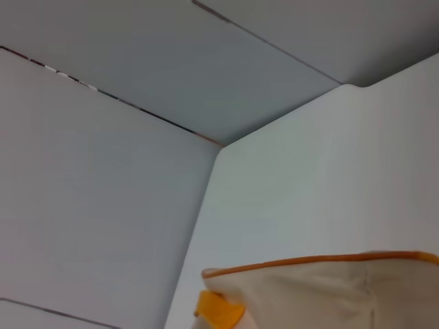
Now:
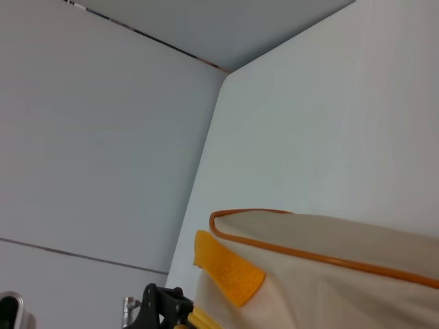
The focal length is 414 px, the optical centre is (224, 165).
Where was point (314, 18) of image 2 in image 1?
[296, 102]
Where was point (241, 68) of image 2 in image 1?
[235, 142]
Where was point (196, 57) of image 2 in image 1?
[194, 132]
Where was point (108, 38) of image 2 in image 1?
[116, 114]
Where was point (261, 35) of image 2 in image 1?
[252, 114]
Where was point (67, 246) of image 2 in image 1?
[64, 308]
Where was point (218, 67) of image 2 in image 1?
[213, 141]
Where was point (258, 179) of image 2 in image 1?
[248, 243]
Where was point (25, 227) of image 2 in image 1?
[26, 288]
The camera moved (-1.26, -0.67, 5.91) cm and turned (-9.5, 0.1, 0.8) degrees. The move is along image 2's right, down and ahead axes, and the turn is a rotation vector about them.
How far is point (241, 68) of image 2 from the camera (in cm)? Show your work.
Match in image 1: (235, 142)
Lens distortion: small
With the camera's turn undone = (235, 142) rotated by (9.5, -0.1, -0.8) degrees = (234, 72)
Parallax in x = 234 - 241 = -7 px, too small to triangulate
Depth ≈ 79.2 cm
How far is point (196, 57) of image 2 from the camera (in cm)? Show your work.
Match in image 1: (194, 132)
Lens distortion: small
With the camera's turn undone = (194, 132) rotated by (9.5, -0.1, -0.8) degrees = (191, 62)
Parallax in x = 191 - 196 = -5 px, too small to triangulate
Depth ≈ 84.0 cm
